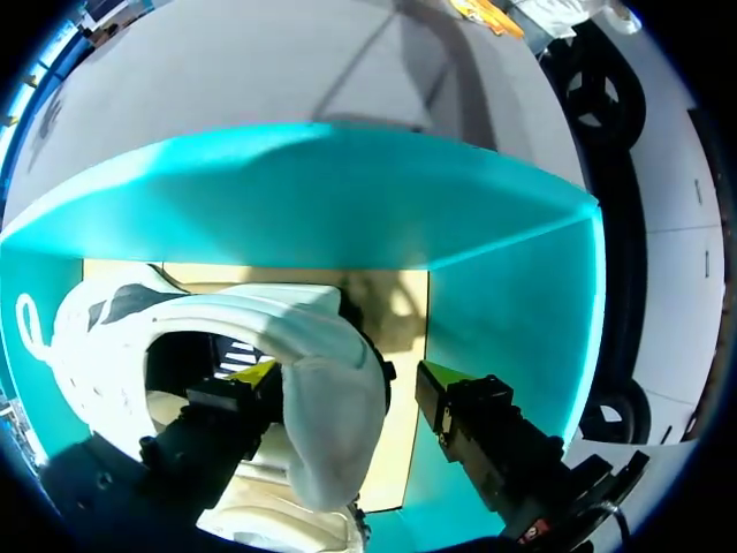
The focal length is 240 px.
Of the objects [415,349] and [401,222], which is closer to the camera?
[401,222]

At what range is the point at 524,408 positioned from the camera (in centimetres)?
7.0

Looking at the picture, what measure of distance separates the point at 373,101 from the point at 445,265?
160 millimetres

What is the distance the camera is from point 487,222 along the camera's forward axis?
0.07 meters

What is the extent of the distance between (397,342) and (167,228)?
0.16 metres

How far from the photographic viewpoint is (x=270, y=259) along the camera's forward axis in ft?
0.44

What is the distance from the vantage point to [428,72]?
0.19 m

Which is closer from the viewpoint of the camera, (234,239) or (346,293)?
(234,239)

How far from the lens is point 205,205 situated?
0.175 ft

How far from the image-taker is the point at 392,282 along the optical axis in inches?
6.86

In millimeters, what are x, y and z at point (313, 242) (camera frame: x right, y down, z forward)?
(-18, -13, 96)

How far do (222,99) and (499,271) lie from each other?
26.7 cm

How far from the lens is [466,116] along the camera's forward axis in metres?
0.19

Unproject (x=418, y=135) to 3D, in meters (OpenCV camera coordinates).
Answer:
(0.011, -0.025, 0.038)

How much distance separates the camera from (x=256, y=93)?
16.8 cm

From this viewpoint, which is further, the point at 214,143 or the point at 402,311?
the point at 402,311

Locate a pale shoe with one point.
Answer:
(116,347)

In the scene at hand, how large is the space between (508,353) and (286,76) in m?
0.28
